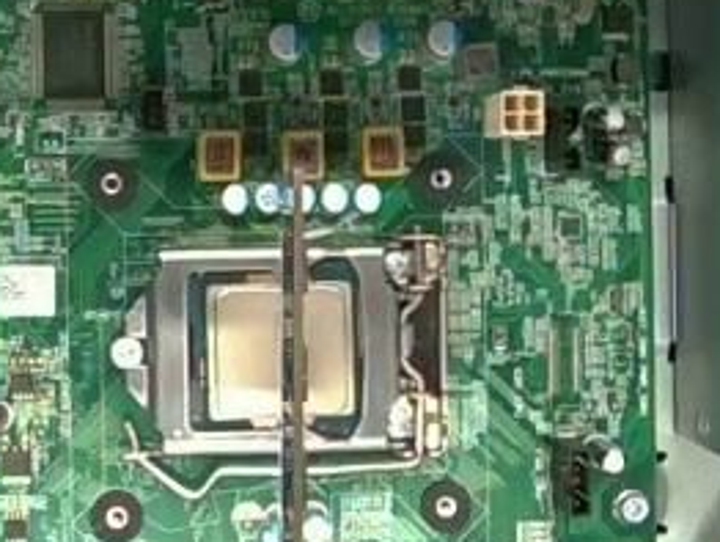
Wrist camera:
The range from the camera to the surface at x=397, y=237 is 250mm.
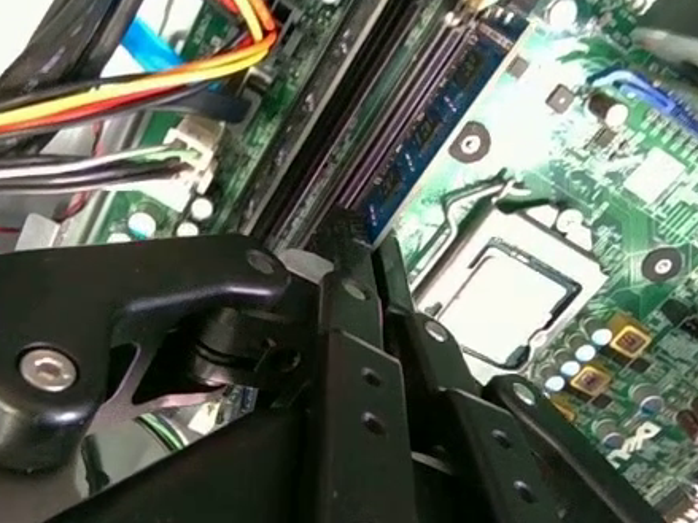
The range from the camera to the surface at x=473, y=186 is 186mm.
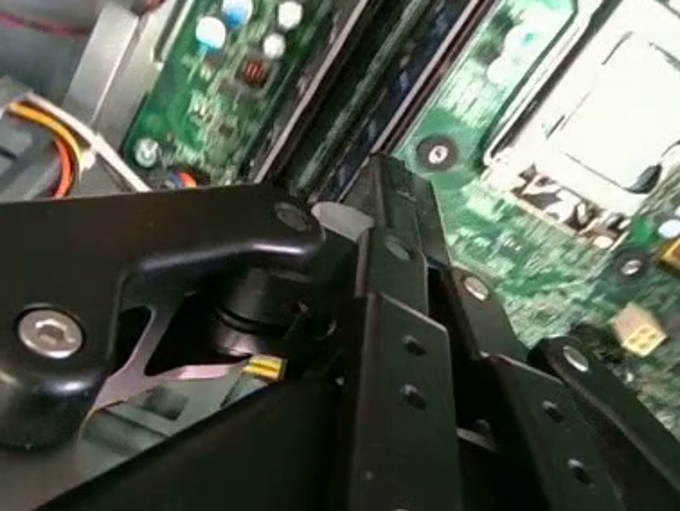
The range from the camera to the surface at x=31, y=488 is 70mm.
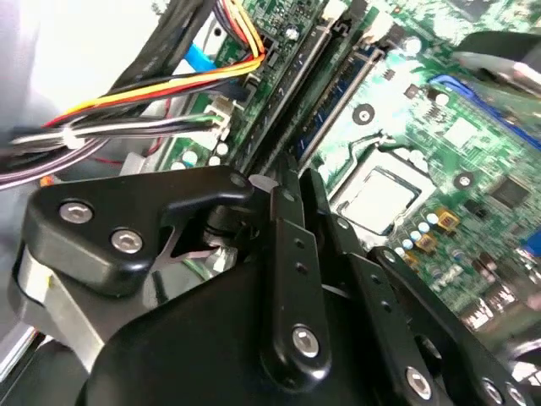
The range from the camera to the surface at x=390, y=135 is 183mm.
